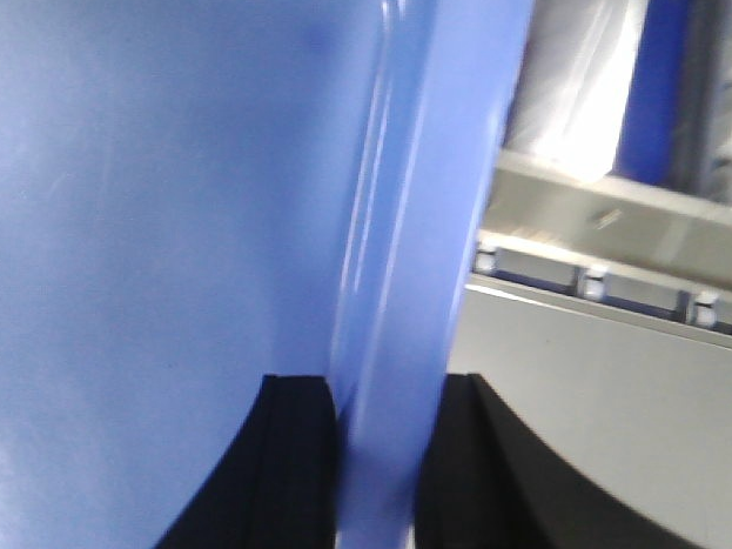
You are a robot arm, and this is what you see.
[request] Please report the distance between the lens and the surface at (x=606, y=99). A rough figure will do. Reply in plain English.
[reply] Relative to the camera, the surface at (x=606, y=99) sits at a depth of 0.24m.
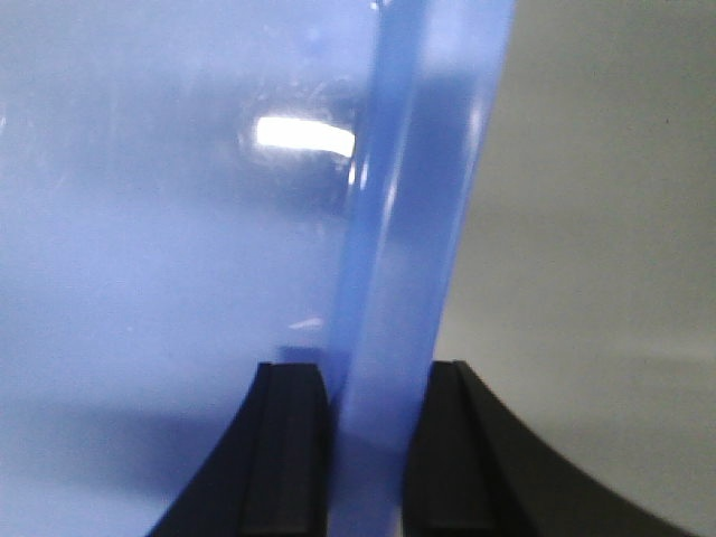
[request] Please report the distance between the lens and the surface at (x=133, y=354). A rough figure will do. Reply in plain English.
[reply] Relative to the camera, the surface at (x=133, y=354) sits at a depth of 0.13m.
